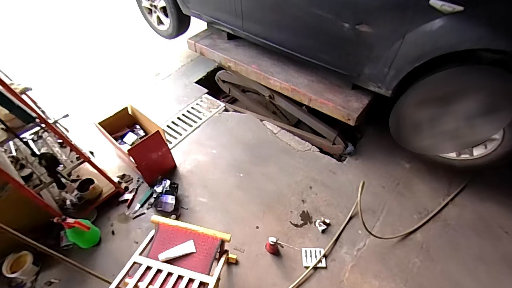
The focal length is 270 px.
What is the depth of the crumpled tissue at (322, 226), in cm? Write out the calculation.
Opposite edges: (329, 219), (319, 231)
True size ≈ 9.1 cm
Apparent size = √((329 - 319)² + (231 - 219)²) = 16 px
Distance = focal length · true size / apparent size = 270 · 9.1 / 16 = 153.6 cm
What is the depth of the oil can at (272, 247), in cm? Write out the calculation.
Opposite edges: (272, 236), (272, 254)
True size ≈ 9.8 cm
Apparent size = 254 - 236 = 18 px
Distance = focal length · true size / apparent size = 270 · 9.8 / 18 = 147.0 cm
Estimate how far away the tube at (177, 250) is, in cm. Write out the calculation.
Opposite edges: (157, 256), (195, 245)
True size ≈ 17.5 cm
Apparent size = √((195 - 157)² + (256 - 245)²) = 40 px
Distance = focal length · true size / apparent size = 270 · 17.5 / 40 = 118.1 cm
